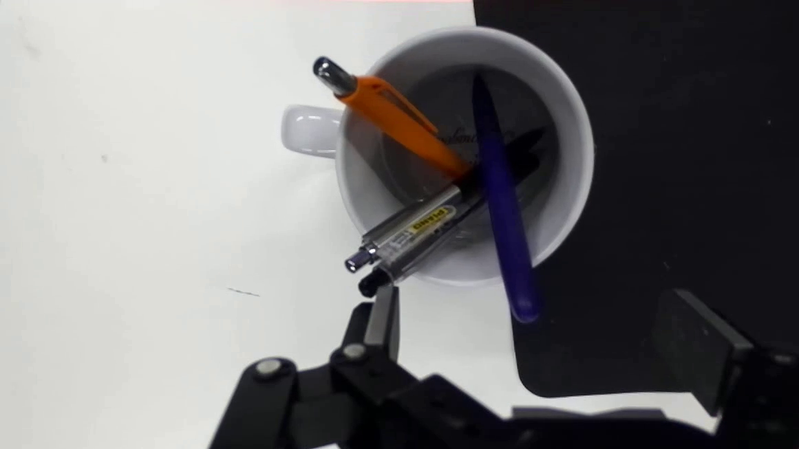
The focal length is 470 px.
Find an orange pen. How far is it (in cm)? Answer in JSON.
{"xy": [368, 95], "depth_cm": 14.9}
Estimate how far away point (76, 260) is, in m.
0.301
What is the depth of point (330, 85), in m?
0.141
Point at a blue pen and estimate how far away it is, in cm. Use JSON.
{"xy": [509, 232], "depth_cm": 16.2}
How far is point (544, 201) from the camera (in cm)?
19.5
